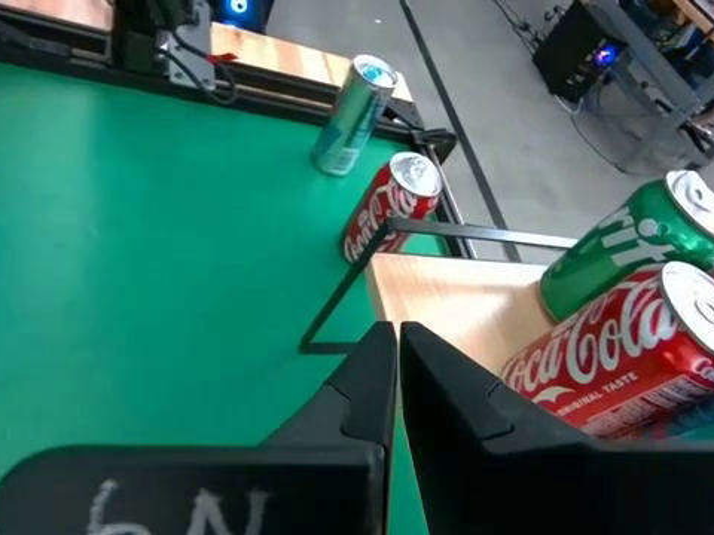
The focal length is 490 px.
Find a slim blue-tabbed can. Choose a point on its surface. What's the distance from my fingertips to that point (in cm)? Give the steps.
Where the fingertips would meet: pixel (406, 345), depth ≈ 10.9 cm
Slim blue-tabbed can: pixel (371, 80), depth ≈ 49.2 cm
Forward = object depth - fingertip depth = 49.2 - 10.9 = 38.3 cm
Right of the fingertips ≈ 0.1 cm
Down from the fingertips ≈ -20.4 cm
Straight-line distance = sqrt(forward^2 + right^2 + down^2) = sqrt(38.3^2 + 0.1^2 + (-20.4)^2) = 43.4 cm
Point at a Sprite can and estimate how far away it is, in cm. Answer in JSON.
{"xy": [676, 223], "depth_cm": 28.1}
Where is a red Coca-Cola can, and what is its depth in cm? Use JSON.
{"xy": [655, 348], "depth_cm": 21.3}
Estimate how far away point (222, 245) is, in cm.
46.3
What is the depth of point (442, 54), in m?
2.785
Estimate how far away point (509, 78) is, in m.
2.978
